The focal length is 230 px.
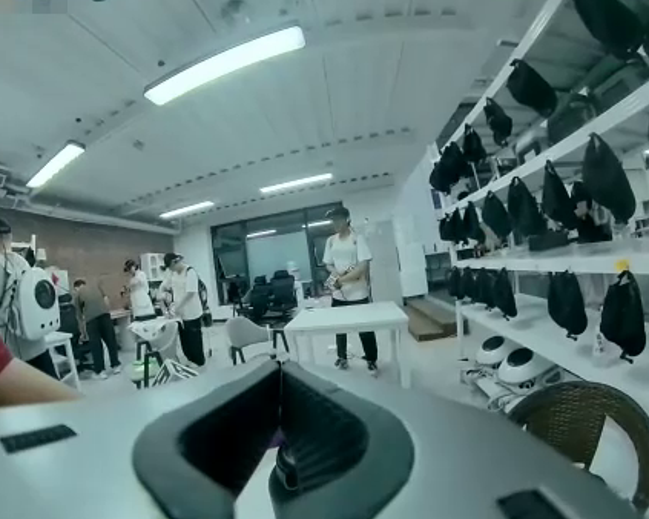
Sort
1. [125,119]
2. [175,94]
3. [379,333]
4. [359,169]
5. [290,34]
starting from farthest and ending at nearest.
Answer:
1. [359,169]
2. [379,333]
3. [125,119]
4. [175,94]
5. [290,34]

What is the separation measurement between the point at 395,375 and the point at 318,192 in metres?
3.875

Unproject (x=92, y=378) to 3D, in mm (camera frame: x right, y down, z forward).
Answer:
(-2890, 1606, 1899)

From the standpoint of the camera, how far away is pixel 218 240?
458.6cm

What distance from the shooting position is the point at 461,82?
1887 mm

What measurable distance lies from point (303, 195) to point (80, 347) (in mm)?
4789

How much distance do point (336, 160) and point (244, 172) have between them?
1592mm

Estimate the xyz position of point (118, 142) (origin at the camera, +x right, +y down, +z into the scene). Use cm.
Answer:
(-241.8, -142.5, 191.6)

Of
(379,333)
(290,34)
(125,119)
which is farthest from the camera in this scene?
(379,333)

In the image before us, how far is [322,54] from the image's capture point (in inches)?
63.48

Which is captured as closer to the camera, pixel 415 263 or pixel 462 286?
pixel 462 286

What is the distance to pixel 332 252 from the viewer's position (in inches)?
89.77

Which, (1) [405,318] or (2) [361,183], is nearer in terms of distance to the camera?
(1) [405,318]

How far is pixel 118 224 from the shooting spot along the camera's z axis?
134.55 inches

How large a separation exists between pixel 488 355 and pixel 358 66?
2.678 metres

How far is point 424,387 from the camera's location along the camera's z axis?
6.096 ft

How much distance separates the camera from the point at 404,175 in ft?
15.344

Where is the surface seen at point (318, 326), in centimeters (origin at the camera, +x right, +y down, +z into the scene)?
(-3.5, 45.1, 153.9)

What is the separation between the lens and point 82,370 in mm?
1991

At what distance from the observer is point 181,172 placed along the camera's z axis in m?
3.131

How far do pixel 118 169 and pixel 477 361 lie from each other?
474.0 centimetres

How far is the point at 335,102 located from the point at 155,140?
2.222 m

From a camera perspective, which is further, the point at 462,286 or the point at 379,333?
the point at 379,333
